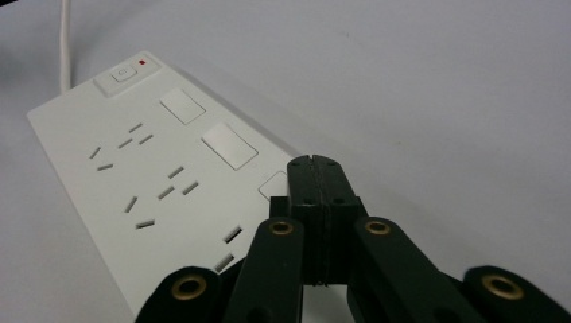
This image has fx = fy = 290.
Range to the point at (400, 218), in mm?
133
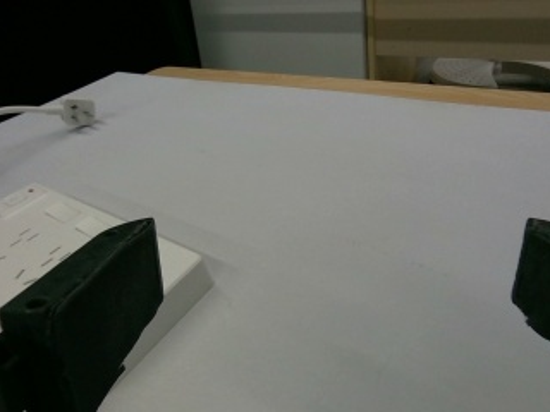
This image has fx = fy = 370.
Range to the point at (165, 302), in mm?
210
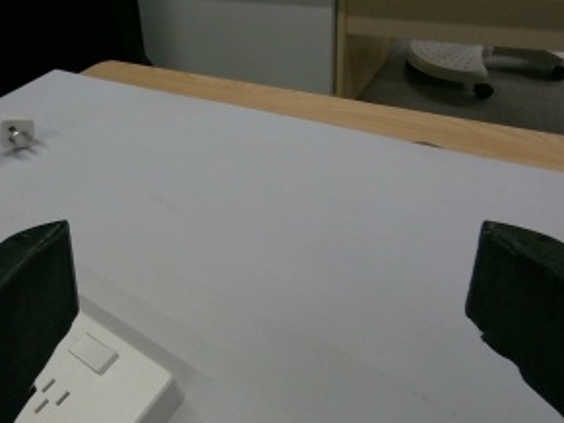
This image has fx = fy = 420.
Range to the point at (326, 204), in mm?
349
